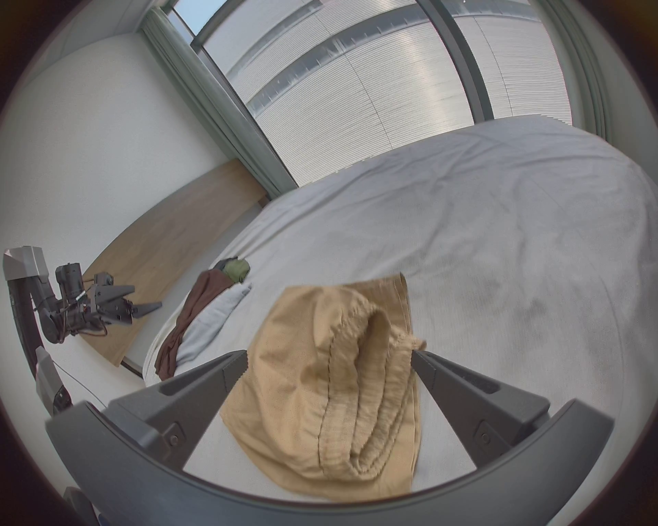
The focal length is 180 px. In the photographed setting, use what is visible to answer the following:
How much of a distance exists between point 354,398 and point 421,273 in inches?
6.76

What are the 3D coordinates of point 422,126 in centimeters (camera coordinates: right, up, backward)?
(56.4, 82.0, -82.6)

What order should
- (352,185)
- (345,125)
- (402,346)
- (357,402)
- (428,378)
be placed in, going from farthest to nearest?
(345,125), (352,185), (402,346), (357,402), (428,378)

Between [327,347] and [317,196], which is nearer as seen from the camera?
[327,347]

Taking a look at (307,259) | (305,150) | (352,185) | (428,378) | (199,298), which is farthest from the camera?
(305,150)

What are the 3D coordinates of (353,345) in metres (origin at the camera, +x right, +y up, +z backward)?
(0.021, -0.069, -0.143)

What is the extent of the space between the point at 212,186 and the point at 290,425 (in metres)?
1.341

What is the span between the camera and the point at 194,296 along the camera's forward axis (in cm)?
51.8

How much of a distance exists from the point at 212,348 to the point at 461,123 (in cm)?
153.8

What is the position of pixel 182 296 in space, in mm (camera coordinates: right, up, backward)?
(-789, -179, -786)

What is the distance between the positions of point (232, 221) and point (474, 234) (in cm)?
126.6

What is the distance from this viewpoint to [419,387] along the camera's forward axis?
134 mm

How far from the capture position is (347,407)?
0.130 m

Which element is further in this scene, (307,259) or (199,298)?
(199,298)

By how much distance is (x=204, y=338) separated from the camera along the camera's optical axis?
38.2 cm

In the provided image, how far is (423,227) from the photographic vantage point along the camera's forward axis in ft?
0.934

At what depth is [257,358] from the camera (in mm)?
177

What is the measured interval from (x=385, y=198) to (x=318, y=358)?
410mm

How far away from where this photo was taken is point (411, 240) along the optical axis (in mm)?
277

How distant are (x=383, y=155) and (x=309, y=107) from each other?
0.614 m

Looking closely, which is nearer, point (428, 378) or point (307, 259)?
point (428, 378)

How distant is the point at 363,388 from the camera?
137 mm

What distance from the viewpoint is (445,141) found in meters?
0.574
